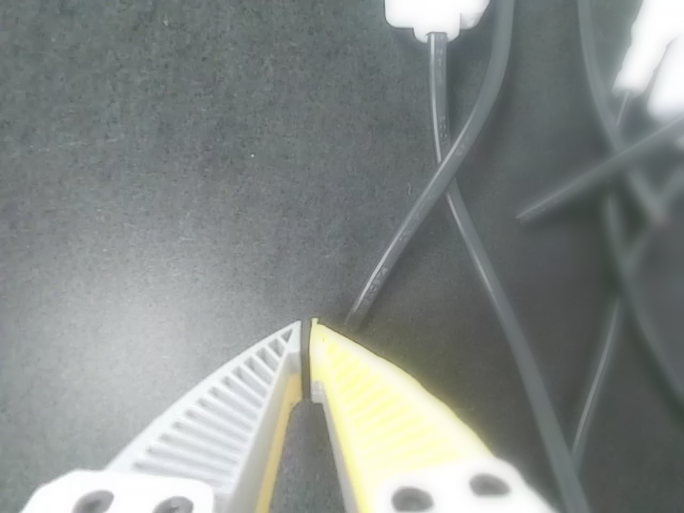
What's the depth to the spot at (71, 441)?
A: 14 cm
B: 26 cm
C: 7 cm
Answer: A
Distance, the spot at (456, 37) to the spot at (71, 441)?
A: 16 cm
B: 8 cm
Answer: A
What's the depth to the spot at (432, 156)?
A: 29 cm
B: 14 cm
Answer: B
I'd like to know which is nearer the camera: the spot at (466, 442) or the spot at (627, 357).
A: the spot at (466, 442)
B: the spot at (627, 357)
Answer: A
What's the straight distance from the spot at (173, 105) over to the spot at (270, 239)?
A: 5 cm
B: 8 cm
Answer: A
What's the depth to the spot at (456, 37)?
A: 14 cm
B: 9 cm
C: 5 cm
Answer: A
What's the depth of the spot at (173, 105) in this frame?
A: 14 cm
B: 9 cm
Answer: A
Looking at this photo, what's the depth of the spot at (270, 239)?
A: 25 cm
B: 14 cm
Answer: B
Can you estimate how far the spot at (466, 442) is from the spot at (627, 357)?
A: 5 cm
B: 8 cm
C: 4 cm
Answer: B
